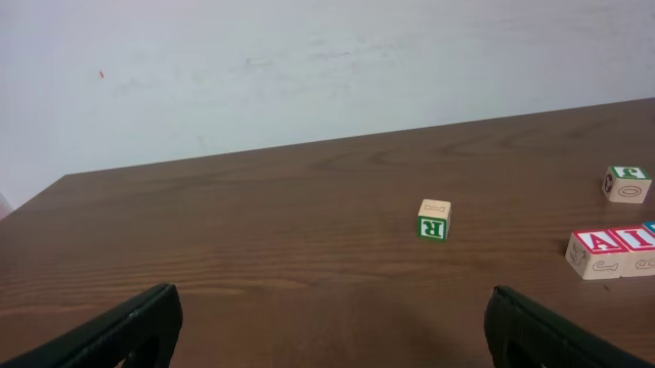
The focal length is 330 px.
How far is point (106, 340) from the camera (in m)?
0.066
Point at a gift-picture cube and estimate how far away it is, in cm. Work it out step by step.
Position in the image: (597, 251)
Edges: (597, 230), (597, 278)
Apparent size = 278 − 230 = 48 px
True size ≈ 4.1 cm
Distance = focal length × true size ÷ apparent size = 330 × 4.1 ÷ 48 = 28.2 cm
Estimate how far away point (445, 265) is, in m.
0.319
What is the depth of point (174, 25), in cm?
54.8
